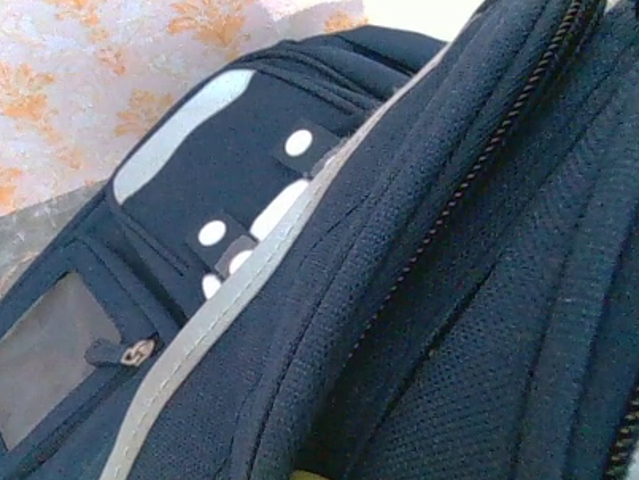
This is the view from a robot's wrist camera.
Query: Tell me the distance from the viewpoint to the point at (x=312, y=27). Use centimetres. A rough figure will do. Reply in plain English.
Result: It's about 42 cm away.
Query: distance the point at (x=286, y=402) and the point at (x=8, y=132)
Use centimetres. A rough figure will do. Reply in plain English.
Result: I get 42 cm.
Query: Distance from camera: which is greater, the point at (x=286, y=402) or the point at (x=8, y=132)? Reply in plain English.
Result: Looks like the point at (x=8, y=132).
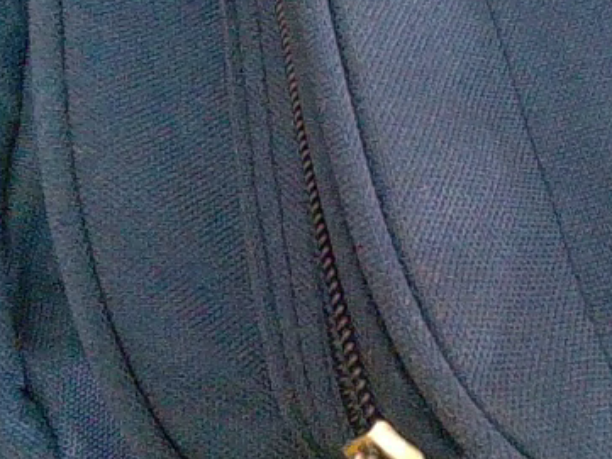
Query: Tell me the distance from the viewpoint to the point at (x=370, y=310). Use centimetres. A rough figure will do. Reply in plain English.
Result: It's about 8 cm away.
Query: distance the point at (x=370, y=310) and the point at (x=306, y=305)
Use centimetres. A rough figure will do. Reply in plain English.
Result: I get 1 cm.
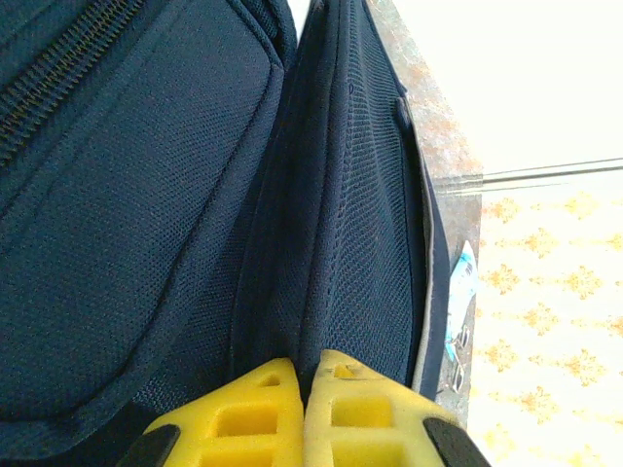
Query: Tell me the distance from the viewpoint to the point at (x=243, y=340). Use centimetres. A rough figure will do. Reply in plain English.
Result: It's about 12 cm away.
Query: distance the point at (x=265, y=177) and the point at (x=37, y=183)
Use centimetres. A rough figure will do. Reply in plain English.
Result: I get 7 cm.
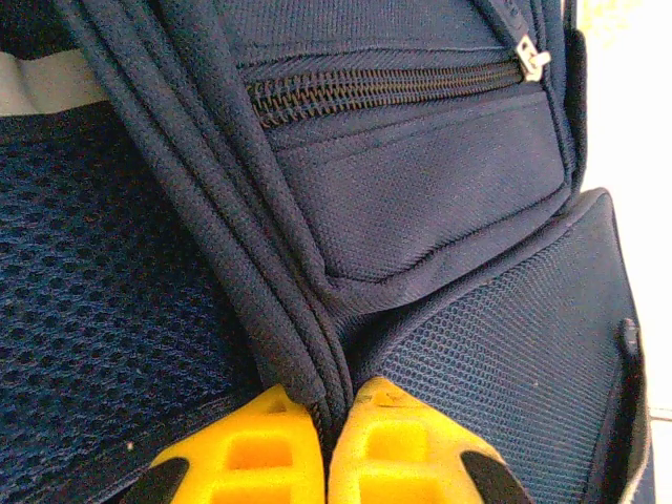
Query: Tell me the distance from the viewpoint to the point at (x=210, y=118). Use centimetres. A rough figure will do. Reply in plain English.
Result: It's about 8 cm away.
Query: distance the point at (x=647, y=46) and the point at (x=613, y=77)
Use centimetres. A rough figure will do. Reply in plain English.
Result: I get 3 cm.
